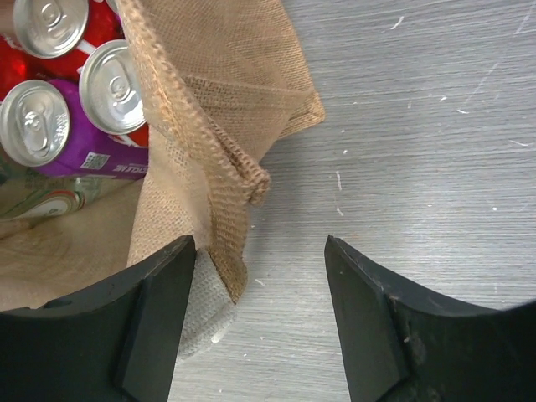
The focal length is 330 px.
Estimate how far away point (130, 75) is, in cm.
18.9
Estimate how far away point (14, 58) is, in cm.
21.6
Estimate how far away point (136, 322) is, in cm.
8.5
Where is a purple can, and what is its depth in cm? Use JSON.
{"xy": [47, 133], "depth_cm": 20.3}
